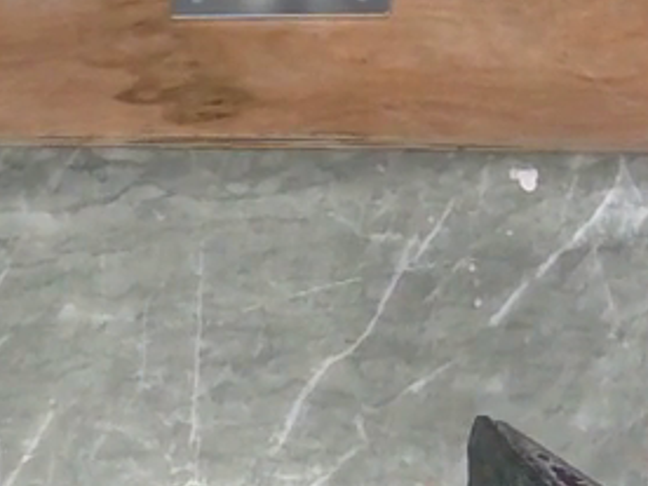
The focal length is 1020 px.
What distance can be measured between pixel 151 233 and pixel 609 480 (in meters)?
0.215

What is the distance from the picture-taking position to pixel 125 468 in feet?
1.315

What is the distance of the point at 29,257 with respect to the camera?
438mm

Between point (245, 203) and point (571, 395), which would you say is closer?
point (571, 395)

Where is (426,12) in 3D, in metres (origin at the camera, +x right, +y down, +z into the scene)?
(0.045, -0.103, 0.469)

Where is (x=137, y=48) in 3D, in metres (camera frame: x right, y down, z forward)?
(-0.086, -0.088, 0.464)

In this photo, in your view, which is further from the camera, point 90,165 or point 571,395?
point 90,165

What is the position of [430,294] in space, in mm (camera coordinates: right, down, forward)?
(44, 22, 429)

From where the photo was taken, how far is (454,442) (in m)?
0.404

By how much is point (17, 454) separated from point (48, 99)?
0.159 meters

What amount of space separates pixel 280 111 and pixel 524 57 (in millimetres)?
110

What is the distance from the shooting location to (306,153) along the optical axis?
0.455 meters

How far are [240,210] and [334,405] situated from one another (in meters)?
0.096

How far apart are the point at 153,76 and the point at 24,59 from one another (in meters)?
0.061

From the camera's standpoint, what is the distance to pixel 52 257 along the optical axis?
438 mm

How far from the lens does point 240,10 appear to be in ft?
1.536

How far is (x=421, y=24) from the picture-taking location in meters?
0.467

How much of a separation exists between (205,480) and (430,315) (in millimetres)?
115

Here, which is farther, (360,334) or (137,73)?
(137,73)

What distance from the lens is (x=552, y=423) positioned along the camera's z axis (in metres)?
0.406

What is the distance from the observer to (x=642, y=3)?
1.539 ft
